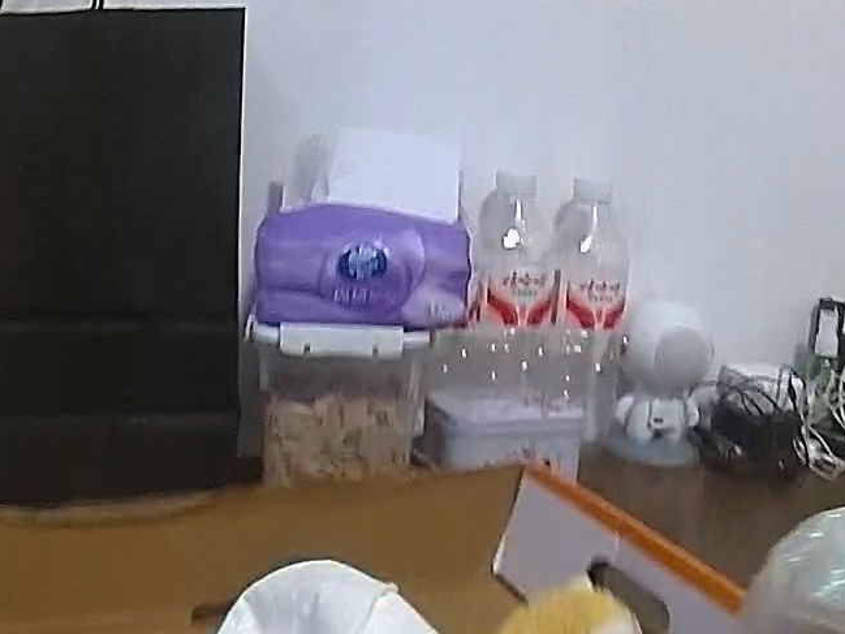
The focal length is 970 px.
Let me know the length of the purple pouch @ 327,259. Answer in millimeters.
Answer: Roughly 135 millimeters
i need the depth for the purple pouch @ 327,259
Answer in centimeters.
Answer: Roughly 59.4 centimeters
